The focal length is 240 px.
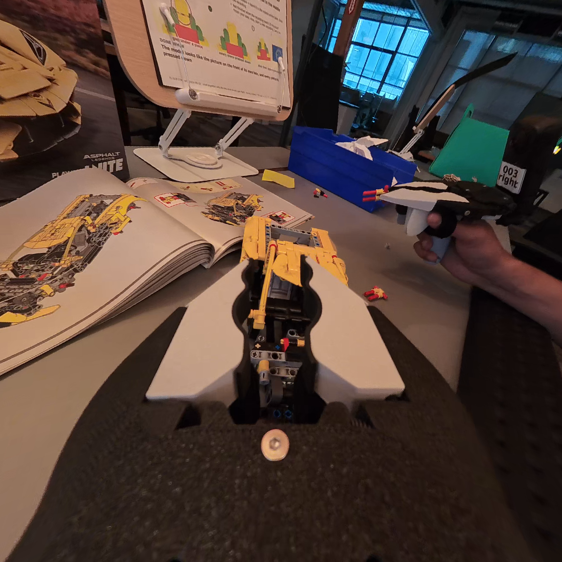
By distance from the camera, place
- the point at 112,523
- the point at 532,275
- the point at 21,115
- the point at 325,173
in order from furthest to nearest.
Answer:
1. the point at 325,173
2. the point at 532,275
3. the point at 21,115
4. the point at 112,523

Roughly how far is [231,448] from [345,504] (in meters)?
0.023

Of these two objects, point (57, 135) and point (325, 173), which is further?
point (325, 173)

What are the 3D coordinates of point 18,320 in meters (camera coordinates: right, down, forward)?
(-0.198, 0.030, 0.178)

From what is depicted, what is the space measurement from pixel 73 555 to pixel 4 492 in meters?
0.148

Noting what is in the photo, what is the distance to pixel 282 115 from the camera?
49.9 cm

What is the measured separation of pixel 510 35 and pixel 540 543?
7936 mm

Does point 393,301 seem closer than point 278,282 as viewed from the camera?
No

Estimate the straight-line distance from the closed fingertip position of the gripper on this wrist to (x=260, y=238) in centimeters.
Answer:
11.9

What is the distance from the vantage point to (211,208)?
358 millimetres

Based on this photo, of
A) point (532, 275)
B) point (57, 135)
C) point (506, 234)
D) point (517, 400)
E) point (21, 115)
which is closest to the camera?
point (517, 400)

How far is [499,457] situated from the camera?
0.177 meters

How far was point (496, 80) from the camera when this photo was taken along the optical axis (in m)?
5.000

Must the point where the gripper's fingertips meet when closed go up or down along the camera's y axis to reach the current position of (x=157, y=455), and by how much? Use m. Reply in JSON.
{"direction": "down", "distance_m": 0.050}

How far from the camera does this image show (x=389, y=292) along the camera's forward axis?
0.337 m

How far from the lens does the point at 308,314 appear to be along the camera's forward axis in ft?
0.364

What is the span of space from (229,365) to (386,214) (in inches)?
24.05

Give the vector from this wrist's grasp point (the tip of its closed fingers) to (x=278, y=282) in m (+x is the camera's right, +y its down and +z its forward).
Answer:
(-0.003, 0.015, 0.070)

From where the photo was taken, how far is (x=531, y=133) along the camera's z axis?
0.827ft

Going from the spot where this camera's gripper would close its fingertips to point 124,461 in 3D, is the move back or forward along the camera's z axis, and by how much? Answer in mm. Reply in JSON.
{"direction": "back", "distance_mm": 103}

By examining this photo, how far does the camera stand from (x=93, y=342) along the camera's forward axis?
7.19 inches

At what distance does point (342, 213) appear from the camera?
0.515m

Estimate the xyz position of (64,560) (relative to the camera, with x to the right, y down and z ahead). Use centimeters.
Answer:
(-3.3, 4.3, 3.6)

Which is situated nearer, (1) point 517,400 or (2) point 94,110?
(1) point 517,400

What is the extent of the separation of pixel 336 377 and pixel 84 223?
289 millimetres

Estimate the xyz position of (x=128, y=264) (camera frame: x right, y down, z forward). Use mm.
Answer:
(-140, -15, 216)

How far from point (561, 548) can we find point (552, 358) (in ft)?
0.737
